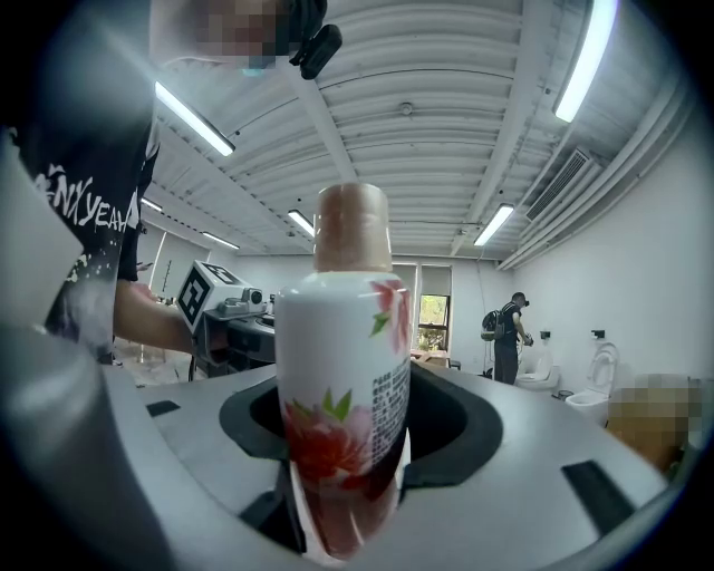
Estimate the distance from the camera to the point at 462,259. Tell me briefly.
3.56 m, roughly.
Would you say the point at 327,137 is behind the point at 397,240, depth-wise, from the camera's view? Write 1 for yes and 0 for no.
0
Tell me how far into the scene the point at 211,257 sits, measured from the camera. Tell me briefly.
It's about 4.09 m away.
